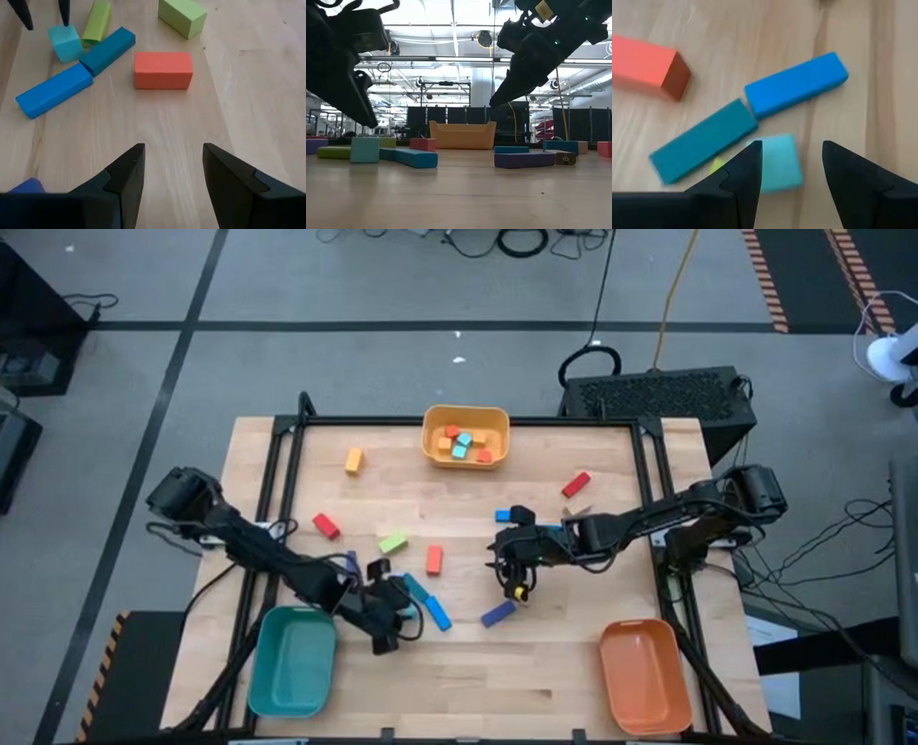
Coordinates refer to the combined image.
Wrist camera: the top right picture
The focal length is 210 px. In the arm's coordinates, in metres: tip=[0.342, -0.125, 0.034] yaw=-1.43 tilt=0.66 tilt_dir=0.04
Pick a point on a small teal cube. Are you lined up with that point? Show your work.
Small teal cube: pixel (778, 163)
Where the gripper would land if lowered vertically: (787, 155)
Gap right in the image ≈ -0.006 m
Gap up in the image ≈ -0.004 m
Image right, in the arm's axes = (cos(yaw), sin(yaw)) = (cos(-1.43), sin(-1.43)) = (0.140, -0.990)
Image up, in the arm's axes = (-sin(yaw), cos(yaw)) = (0.990, 0.140)
Move = gap right · image right + gap up · image up = -0.006 · (0.140, -0.990) + (-0.004) · (0.990, 0.140) = (-0.005, 0.005) m
New position = tip + move = (0.342, -0.125) + (-0.005, 0.005) = (0.337, -0.120) m
Length of the move = √((-0.005)² + 0.005²) = 0.007 m
Lined up (within 0.02 m)? 0.007 < 0.02, so yes
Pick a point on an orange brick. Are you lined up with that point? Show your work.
Orange brick: pixel (633, 57)
Where the gripper would land if lowered vertically: (787, 155)
Gap right in the image ≈ -0.102 m
Gap up in the image ≈ 0.064 m
Image right, in the arm's axes = (cos(yaw), sin(yaw)) = (cos(-1.43), sin(-1.43)) = (0.140, -0.990)
Image up, in the arm's axes = (-sin(yaw), cos(yaw)) = (0.990, 0.140)
Move = gap right · image right + gap up · image up = -0.102 · (0.140, -0.990) + 0.064 · (0.990, 0.140) = (0.049, 0.110) m
New position = tip + move = (0.342, -0.125) + (0.049, 0.110) = (0.391, -0.015) m
Length of the move = √(0.049² + 0.110²) = 0.120 m
Lined up (within 0.02 m)? 0.120 ≥ 0.02, so no
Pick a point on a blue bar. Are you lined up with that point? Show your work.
Blue bar: pixel (796, 84)
Where the gripper would land if lowered vertically: (787, 155)
Gap right in the image ≈ 0.010 m
Gap up in the image ≈ 0.053 m
Image right, in the arm's axes = (cos(yaw), sin(yaw)) = (cos(-1.43), sin(-1.43)) = (0.140, -0.990)
Image up, in the arm's axes = (-sin(yaw), cos(yaw)) = (0.990, 0.140)
Move = gap right · image right + gap up · image up = 0.010 · (0.140, -0.990) + 0.053 · (0.990, 0.140) = (0.054, -0.002) m
New position = tip + move = (0.342, -0.125) + (0.054, -0.002) = (0.396, -0.127) m
Length of the move = √(0.054² + (-0.002)²) = 0.054 m
Lined up (within 0.02 m)? 0.054 ≥ 0.02, so no
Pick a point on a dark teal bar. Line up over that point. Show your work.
Dark teal bar: pixel (702, 140)
Where the gripper would land if lowered vertically: (787, 155)
Gap right in the image ≈ -0.055 m
Gap up in the image ≈ 0.012 m
Image right, in the arm's axes = (cos(yaw), sin(yaw)) = (cos(-1.43), sin(-1.43)) = (0.140, -0.990)
Image up, in the arm's axes = (-sin(yaw), cos(yaw)) = (0.990, 0.140)
Move = gap right · image right + gap up · image up = -0.055 · (0.140, -0.990) + 0.012 · (0.990, 0.140) = (0.004, 0.056) m
New position = tip + move = (0.342, -0.125) + (0.004, 0.056) = (0.346, -0.069) m
Length of the move = √(0.004² + 0.056²) = 0.056 m
Lined up before the move (within 0.02 m)? 0.056 ≥ 0.02, so no
